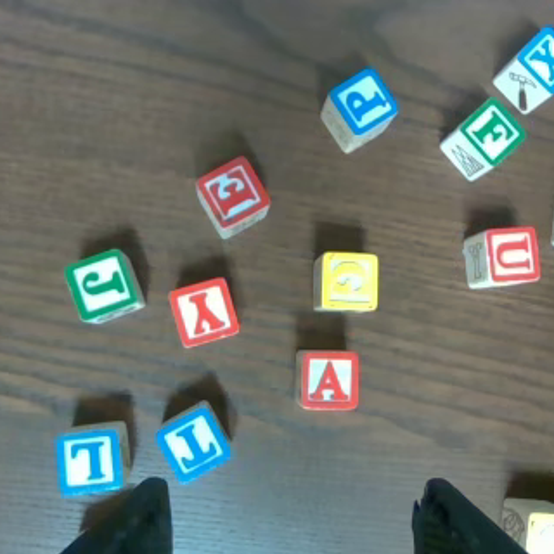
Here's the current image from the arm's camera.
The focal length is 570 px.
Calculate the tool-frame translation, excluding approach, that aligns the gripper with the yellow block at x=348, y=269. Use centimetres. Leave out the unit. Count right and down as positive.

[3.2, 3.9]

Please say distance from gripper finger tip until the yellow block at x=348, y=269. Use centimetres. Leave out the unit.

21.5

